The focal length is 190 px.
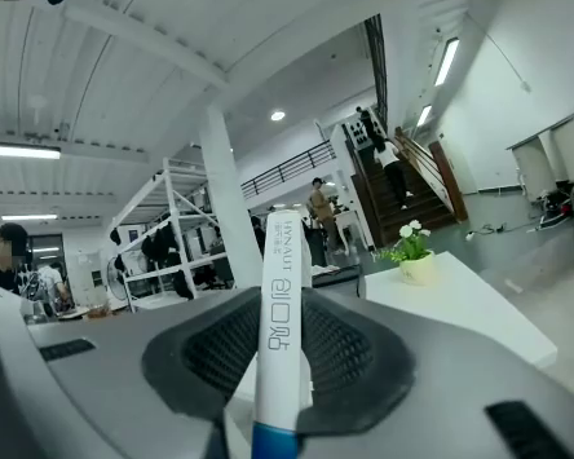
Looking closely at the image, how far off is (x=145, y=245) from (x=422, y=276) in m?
2.230

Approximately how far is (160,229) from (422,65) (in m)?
4.448

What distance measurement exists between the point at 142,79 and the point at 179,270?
199.3cm

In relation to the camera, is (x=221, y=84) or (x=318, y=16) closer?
(x=318, y=16)

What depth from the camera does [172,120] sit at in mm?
2205

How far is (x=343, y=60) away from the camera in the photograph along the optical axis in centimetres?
498.9

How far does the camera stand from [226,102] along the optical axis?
6.267 feet

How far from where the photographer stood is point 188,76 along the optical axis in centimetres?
159.3

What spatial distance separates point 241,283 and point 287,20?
263.6 cm

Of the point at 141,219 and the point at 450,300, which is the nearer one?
the point at 450,300

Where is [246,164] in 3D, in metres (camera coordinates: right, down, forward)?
(-1.952, -3.045, 8.804)

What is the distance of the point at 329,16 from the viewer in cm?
111.9

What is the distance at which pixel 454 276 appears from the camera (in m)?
0.469

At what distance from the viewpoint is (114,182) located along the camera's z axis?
3.132 metres

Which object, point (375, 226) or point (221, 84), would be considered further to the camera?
point (375, 226)

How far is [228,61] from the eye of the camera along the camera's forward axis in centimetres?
157.3

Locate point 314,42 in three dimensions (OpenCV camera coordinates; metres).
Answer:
(0.281, -1.778, 1.349)
